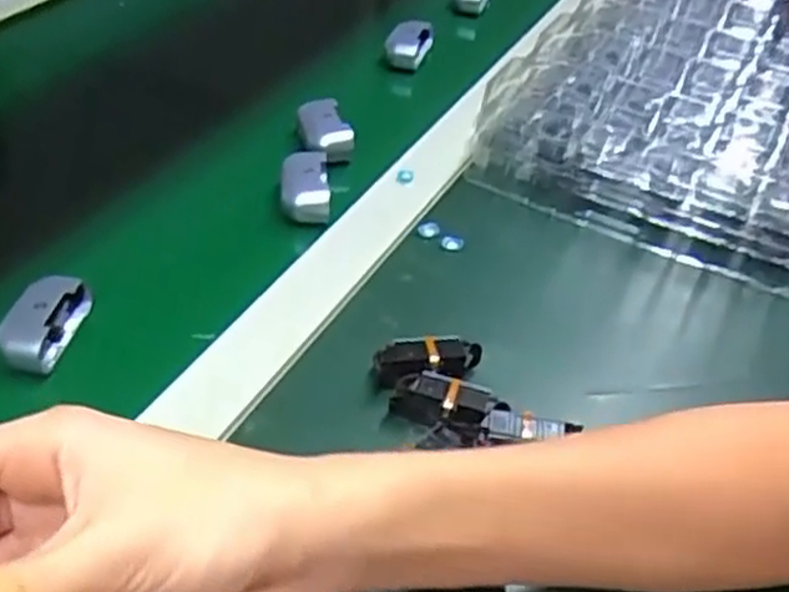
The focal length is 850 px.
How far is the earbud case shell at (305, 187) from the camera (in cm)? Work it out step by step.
Edge pixels: (306, 150), (306, 224)
Physical span ≈ 4.8 cm
Span in the image = 224 - 150 = 74 px
Depth = focal length × physical span / span in the image = 850 × 4.8 / 74 = 55.1 cm
